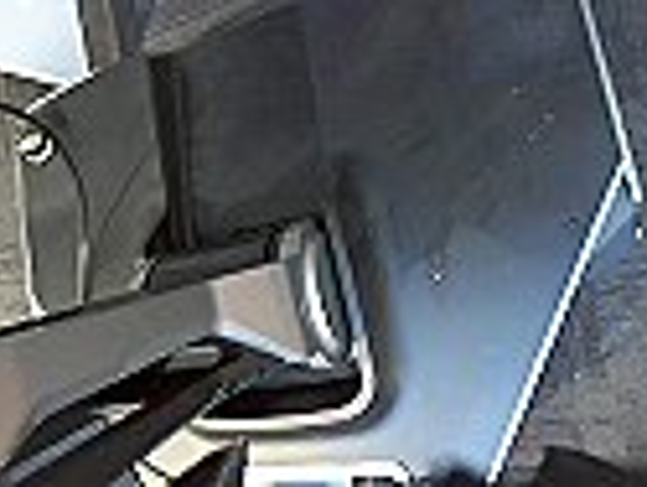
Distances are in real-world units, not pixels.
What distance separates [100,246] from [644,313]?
70.0cm

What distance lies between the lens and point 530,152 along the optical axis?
372 millimetres

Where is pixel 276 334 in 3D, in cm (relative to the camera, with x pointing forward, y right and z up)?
(30.8, -3.2, -6.2)

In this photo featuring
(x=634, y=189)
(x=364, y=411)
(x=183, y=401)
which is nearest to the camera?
(x=183, y=401)

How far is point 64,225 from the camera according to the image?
54.6 cm

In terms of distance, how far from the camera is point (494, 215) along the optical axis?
38.0 centimetres

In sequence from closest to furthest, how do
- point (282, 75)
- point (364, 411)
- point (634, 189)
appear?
point (634, 189) < point (364, 411) < point (282, 75)

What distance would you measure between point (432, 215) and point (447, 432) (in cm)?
18.8

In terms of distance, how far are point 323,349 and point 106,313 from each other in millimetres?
192

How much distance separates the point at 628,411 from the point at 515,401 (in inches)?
14.86

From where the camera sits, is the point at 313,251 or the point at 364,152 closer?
the point at 313,251

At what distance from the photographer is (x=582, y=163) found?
0.359 meters

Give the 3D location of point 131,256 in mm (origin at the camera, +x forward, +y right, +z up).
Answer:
(508, -218, -15)

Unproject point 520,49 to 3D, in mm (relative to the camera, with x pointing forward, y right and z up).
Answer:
(376, 162, 160)

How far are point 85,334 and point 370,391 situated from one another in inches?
10.30

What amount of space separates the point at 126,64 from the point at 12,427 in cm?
48.0

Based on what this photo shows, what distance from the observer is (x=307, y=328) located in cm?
34.0

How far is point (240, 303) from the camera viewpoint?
0.284 m

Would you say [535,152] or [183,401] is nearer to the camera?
[183,401]

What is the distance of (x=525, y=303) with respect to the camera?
37.1 centimetres

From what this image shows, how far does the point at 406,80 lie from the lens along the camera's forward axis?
1.338 ft

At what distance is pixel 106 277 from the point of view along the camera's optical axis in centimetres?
52.0

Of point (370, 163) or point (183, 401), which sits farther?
point (370, 163)
